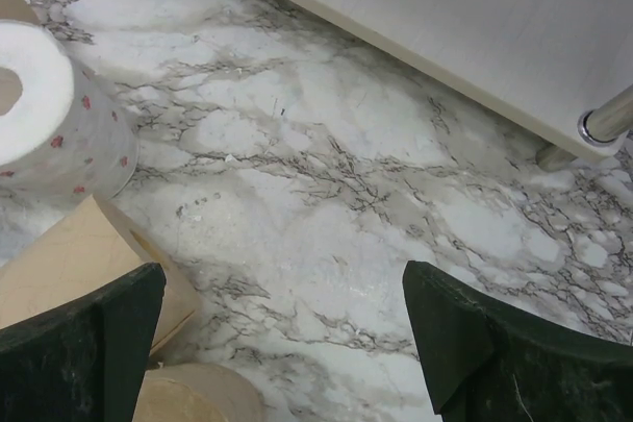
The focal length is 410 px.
**Question:** If the items were listed from top to bottom as they appear in the image, would the tan roll near (199, 412) come before the white roll near (48, 135)?
**Answer:** no

**Question:** Is the tan roll near (199, 412) most distant from the right or left edge of the photo?
**Answer:** right

**Question:** Horizontally speaking, is the tan roll near (199, 412) between the white roll near (48, 135) and the left edge of the image?
**Answer:** no

**Question:** Pushing the white roll near (48, 135) rightward: does that bring it nearer the image centre?
**Answer:** yes

